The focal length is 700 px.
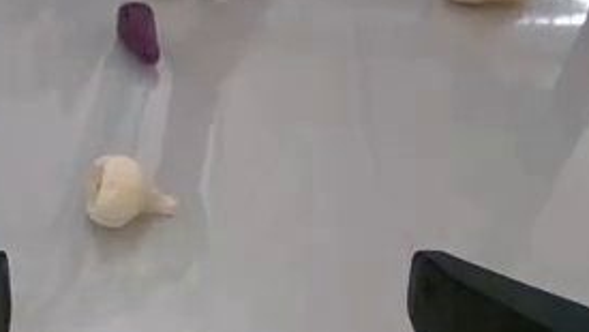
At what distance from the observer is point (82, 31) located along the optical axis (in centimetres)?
42.9

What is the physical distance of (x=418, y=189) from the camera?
1.190ft

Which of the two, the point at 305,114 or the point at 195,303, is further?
the point at 305,114

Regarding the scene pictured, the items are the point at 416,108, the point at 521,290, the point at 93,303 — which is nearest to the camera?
the point at 521,290

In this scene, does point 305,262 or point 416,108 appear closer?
point 305,262

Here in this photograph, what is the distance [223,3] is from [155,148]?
16.8 cm

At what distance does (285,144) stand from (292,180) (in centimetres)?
2.8

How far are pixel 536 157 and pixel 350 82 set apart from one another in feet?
0.353

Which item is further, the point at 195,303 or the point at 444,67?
the point at 444,67

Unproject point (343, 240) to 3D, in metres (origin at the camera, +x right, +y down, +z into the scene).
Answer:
(0.021, 0.034, 0.326)

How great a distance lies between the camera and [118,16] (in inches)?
16.74

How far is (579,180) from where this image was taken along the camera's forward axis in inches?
15.38

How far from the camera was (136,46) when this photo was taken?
0.408 m

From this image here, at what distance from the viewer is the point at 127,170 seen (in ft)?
0.976

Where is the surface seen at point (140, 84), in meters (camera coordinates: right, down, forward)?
(-0.089, -0.047, 0.393)

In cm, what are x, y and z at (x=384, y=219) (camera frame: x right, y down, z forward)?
(4.0, 2.5, 34.1)

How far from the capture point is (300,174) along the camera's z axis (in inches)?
14.01

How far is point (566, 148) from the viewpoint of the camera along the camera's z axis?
0.411 metres

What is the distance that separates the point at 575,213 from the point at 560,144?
0.055m

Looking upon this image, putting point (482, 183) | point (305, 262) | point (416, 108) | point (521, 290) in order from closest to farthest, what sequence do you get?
point (521, 290), point (305, 262), point (482, 183), point (416, 108)

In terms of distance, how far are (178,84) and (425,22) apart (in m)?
0.190

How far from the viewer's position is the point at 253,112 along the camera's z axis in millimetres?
390

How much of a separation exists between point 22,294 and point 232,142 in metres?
0.141
